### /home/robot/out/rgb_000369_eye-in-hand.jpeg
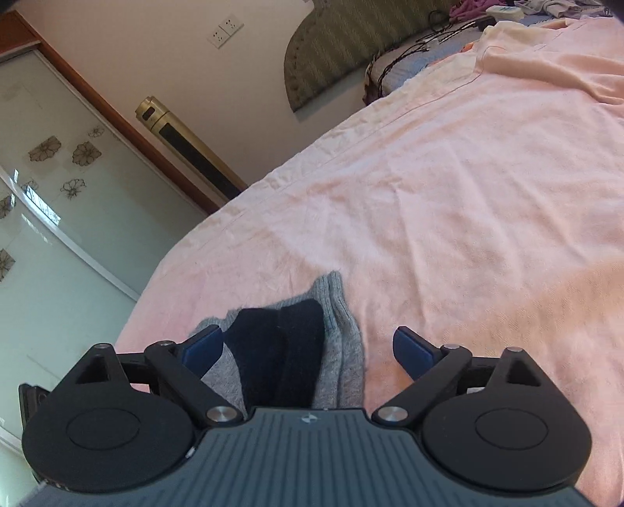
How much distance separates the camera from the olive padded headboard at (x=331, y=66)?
104.1 cm
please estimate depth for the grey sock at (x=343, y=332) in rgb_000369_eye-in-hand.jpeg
19.0 cm
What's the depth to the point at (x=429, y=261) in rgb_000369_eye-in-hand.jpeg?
18.1 cm
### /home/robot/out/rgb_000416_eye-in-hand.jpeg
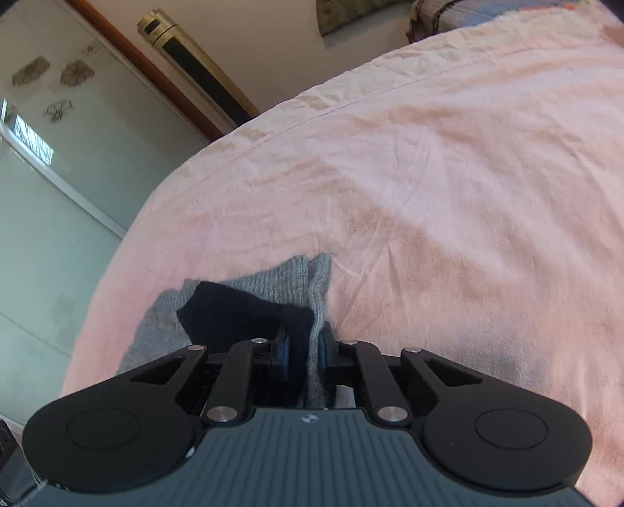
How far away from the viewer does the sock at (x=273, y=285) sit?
18.5 cm
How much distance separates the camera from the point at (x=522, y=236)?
11.4 cm
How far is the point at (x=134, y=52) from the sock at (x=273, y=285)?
152.5 cm
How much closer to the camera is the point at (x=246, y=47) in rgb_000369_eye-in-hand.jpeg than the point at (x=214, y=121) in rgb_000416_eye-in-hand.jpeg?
29.4 cm
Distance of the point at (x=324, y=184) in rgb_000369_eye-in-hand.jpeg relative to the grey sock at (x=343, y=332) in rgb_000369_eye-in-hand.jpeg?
24.2 cm
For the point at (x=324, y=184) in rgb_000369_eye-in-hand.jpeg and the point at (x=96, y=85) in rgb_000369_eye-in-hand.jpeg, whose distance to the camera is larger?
The point at (x=96, y=85) in rgb_000369_eye-in-hand.jpeg
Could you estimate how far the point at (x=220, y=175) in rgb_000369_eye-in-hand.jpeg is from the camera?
125.3 cm
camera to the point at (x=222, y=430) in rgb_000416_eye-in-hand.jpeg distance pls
5.1 cm
